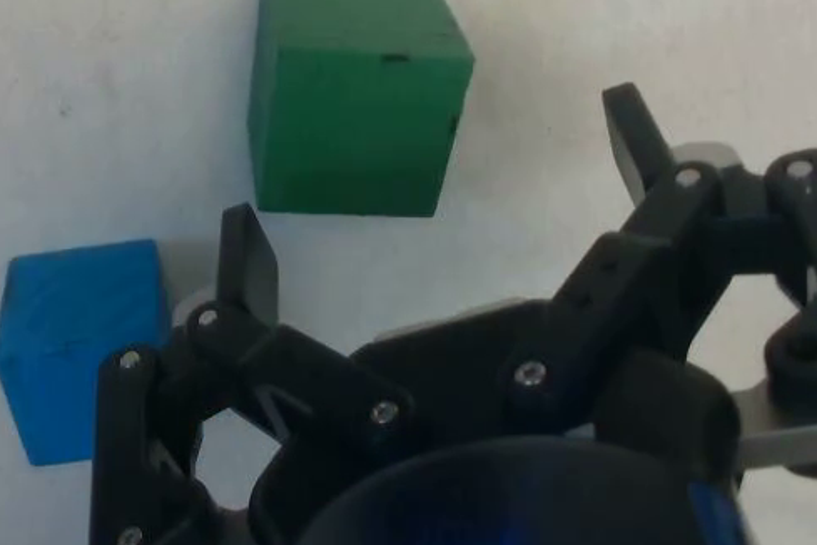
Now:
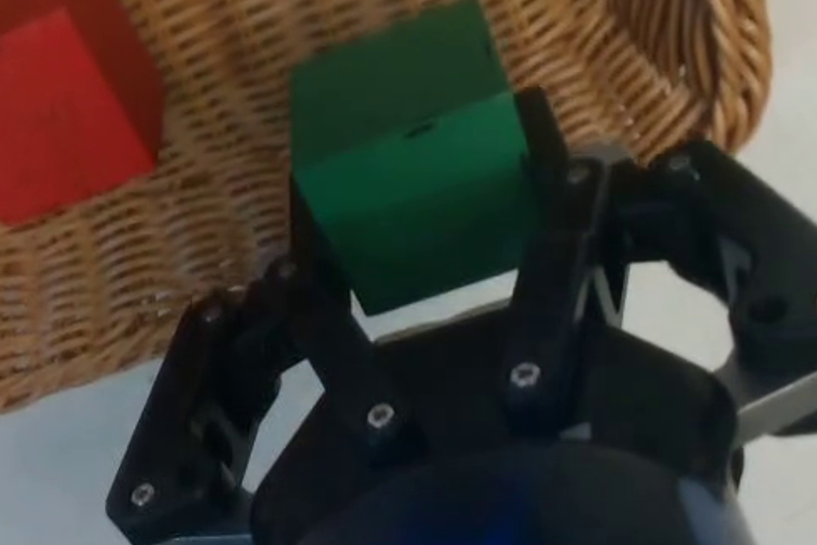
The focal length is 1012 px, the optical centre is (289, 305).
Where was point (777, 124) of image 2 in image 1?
out of view
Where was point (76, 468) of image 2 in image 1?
out of view
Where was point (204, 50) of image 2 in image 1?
out of view
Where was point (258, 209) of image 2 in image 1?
out of view
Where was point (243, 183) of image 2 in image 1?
out of view
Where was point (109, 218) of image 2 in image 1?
out of view
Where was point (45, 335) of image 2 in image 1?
out of view
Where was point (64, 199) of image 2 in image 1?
out of view
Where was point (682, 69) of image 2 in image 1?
out of view
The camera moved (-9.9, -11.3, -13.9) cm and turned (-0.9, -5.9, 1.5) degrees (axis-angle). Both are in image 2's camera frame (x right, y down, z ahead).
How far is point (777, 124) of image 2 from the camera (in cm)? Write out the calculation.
Match in image 1: out of view, so can't triangulate
Estimated depth ≈ 35.5 cm
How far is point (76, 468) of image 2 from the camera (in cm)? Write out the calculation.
Match in image 1: out of view, so can't triangulate
Estimated depth ≈ 45.7 cm
